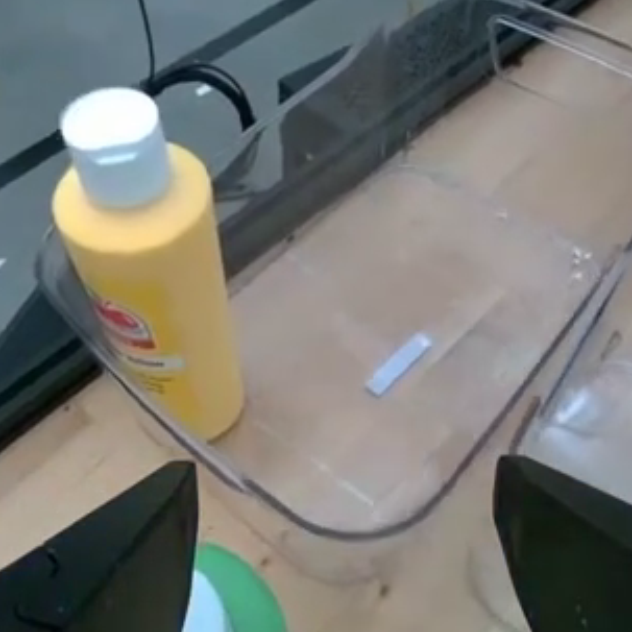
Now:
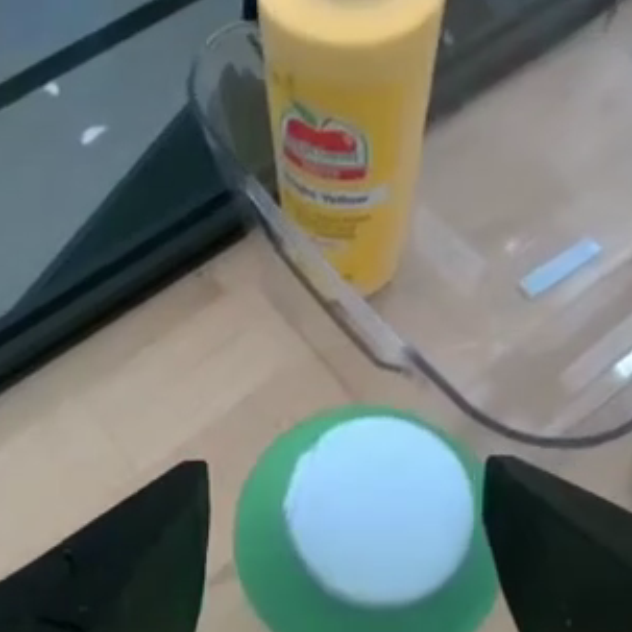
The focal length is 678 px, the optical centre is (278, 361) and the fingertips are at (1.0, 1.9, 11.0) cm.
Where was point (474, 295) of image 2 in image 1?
[317, 407]
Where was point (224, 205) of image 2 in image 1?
[81, 347]
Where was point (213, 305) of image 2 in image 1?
[81, 434]
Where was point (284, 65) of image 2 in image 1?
[84, 265]
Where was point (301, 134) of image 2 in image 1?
[106, 314]
